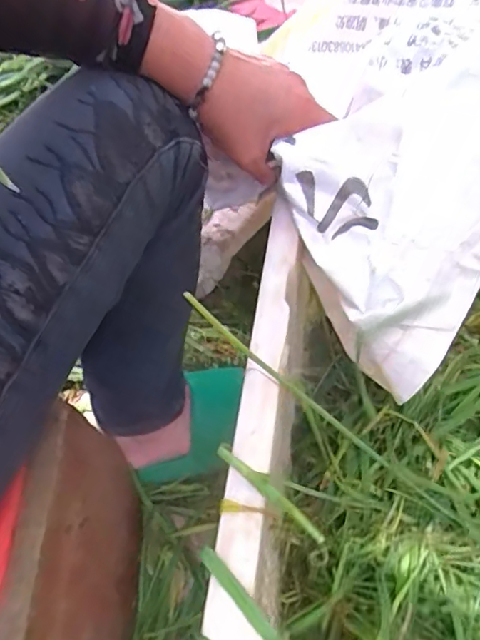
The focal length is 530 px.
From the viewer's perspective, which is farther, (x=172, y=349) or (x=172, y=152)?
(x=172, y=349)

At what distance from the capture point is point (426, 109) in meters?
0.376

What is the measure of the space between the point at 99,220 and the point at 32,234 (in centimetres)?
4.0

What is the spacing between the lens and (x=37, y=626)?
15.25 inches

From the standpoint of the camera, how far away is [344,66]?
485mm

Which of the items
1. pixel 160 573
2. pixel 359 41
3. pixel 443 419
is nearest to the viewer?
pixel 359 41

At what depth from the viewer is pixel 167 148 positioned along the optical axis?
0.370m

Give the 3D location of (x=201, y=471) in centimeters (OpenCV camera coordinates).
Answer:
(-4.6, 18.5, 64.0)

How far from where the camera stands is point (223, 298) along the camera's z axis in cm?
83.6

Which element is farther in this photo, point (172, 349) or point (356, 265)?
point (172, 349)

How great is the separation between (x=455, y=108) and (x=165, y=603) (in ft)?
1.839

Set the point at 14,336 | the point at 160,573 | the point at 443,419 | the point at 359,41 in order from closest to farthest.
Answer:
the point at 14,336
the point at 359,41
the point at 443,419
the point at 160,573

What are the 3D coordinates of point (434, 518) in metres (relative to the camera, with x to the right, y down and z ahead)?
(0.190, 0.195, 0.501)

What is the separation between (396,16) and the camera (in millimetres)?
461

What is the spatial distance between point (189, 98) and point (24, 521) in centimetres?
33.6

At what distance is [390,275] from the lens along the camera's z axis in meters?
0.360

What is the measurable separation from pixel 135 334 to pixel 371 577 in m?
0.312

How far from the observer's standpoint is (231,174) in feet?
1.614

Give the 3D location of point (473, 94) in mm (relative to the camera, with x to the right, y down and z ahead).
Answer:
(156, -148, 355)

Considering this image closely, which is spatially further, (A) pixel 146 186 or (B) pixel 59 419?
(B) pixel 59 419

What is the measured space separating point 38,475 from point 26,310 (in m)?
0.176

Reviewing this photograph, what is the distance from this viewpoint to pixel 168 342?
50.2cm

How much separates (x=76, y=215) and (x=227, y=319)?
48.8 cm
